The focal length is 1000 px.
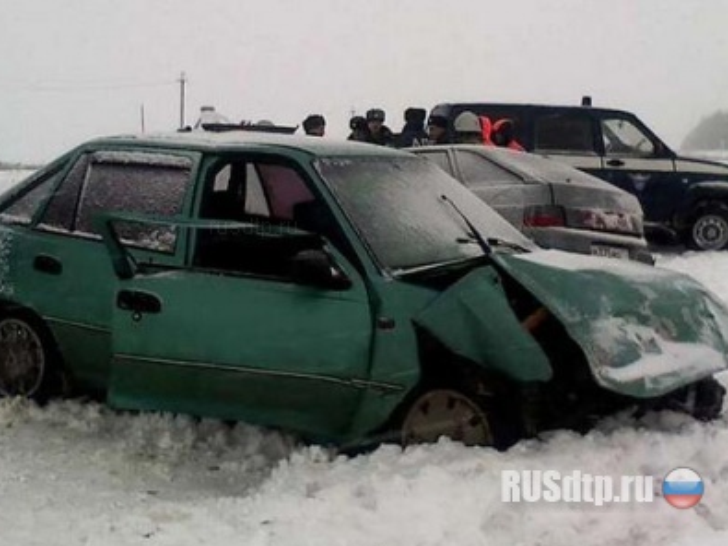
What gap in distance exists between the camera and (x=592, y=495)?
3.97 metres

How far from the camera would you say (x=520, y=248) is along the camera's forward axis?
523 centimetres

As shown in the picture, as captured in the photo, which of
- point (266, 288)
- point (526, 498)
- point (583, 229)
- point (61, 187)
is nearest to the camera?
point (526, 498)

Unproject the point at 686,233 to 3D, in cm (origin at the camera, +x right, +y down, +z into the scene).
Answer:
(428, -53, 1322)

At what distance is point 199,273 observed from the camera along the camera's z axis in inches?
190

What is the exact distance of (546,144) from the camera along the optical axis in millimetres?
12810

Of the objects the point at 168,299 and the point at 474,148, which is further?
the point at 474,148

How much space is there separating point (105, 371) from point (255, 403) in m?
1.03

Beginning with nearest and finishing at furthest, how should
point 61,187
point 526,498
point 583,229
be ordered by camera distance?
point 526,498 → point 61,187 → point 583,229

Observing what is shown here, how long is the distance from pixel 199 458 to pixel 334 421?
794mm

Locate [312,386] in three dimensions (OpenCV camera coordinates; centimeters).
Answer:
(-23, 51, 451)

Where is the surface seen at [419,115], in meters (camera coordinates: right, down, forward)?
(0.78, -2.21, 14.01)

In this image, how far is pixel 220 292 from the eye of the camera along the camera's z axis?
4729 millimetres

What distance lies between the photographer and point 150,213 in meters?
5.24

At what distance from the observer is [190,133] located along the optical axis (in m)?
5.75

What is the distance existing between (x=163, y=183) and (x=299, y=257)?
46.9 inches

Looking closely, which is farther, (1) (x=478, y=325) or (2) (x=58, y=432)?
(2) (x=58, y=432)

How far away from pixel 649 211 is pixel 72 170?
8996 millimetres

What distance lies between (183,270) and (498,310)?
156 cm

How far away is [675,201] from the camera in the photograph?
512 inches

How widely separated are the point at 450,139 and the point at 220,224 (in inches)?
315

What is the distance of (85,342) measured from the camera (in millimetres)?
5273
